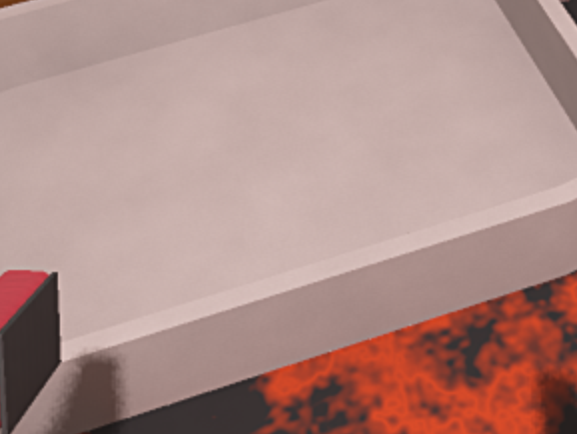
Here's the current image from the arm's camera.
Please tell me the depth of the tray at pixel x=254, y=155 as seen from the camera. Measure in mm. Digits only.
385
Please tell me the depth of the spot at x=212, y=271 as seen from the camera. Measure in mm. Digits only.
355
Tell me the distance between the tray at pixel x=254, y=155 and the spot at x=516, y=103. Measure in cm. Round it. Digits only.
9
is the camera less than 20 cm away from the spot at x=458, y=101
No.
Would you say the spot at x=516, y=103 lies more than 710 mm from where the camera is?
No.
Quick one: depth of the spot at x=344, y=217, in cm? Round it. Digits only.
36
